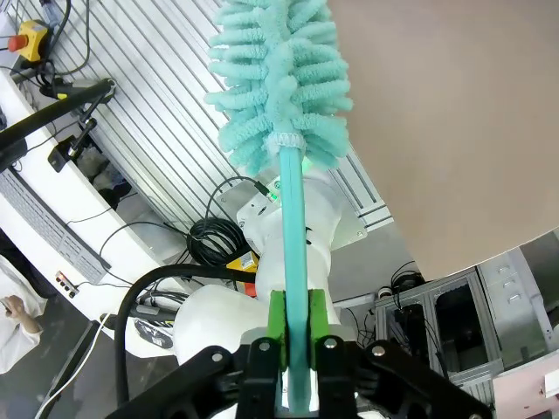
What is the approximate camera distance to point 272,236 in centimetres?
50.1

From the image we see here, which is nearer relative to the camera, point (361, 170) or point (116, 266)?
point (361, 170)

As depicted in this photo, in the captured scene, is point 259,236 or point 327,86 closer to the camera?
point 327,86

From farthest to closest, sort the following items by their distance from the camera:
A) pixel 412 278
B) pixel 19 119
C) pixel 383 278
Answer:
1. pixel 383 278
2. pixel 412 278
3. pixel 19 119

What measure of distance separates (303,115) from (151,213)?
69.2 cm

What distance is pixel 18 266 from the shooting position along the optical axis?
970mm

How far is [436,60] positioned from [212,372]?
38.9 centimetres

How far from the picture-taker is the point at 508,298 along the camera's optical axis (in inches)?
45.48

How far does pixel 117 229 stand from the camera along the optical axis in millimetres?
637

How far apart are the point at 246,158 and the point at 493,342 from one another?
4.514 ft

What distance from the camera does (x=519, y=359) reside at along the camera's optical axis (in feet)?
3.42

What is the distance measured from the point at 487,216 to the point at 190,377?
19.20 inches

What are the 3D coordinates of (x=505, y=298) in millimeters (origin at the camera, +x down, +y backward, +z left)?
(386, -1167, -1065)

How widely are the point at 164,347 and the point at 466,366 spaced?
1.31 metres

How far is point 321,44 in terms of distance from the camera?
0.12 m

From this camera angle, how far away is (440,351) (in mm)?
1152

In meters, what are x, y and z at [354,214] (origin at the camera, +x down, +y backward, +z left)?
(-0.005, -0.623, -0.154)

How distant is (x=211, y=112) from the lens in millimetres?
557

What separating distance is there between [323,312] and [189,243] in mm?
657

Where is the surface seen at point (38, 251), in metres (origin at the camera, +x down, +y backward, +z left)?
(0.111, -0.789, 0.757)

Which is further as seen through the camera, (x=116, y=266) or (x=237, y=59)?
(x=116, y=266)

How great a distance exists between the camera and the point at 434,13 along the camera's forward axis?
28.0cm

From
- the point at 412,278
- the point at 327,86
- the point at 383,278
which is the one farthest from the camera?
the point at 383,278
